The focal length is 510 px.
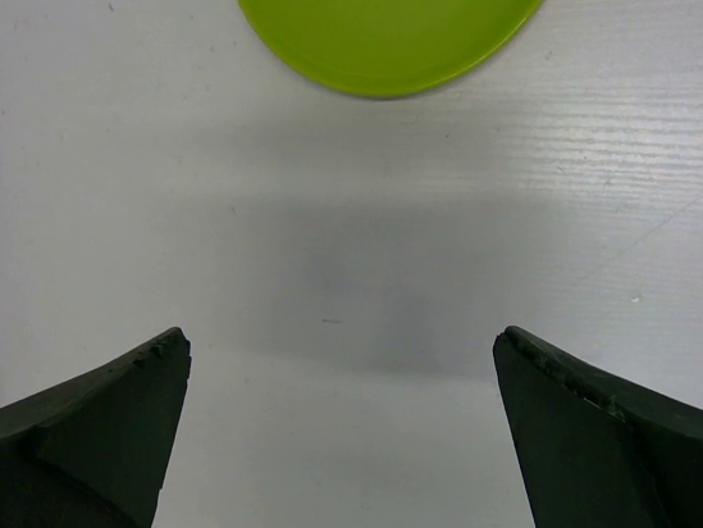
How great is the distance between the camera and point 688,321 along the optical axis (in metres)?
0.228

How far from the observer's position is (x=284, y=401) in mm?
292

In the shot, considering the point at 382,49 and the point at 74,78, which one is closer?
the point at 382,49

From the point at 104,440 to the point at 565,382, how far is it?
9.1cm

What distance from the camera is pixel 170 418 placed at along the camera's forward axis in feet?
0.432

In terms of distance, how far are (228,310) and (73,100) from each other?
0.497ft

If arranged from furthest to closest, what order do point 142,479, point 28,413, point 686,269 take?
point 686,269, point 142,479, point 28,413

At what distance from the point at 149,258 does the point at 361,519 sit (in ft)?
0.650

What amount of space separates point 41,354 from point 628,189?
362 mm

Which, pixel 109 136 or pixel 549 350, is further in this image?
pixel 109 136

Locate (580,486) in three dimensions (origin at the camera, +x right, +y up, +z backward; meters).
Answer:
(0.044, -0.042, -0.096)

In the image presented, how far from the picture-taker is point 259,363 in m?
0.291

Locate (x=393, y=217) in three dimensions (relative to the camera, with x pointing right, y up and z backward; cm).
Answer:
(2.1, 2.3, -25.3)

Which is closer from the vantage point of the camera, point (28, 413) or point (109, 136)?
point (28, 413)

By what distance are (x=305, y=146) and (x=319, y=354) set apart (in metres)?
0.112

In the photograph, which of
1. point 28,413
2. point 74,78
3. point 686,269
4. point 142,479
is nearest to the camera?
point 28,413

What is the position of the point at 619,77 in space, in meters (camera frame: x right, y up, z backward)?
(0.115, 0.080, -0.215)

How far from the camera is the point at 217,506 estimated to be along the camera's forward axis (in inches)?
12.68

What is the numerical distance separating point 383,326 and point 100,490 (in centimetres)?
18.5

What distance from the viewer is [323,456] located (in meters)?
0.293

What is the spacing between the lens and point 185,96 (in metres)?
0.269

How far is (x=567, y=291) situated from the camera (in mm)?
239

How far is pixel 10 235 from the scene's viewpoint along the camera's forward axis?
32.0 centimetres
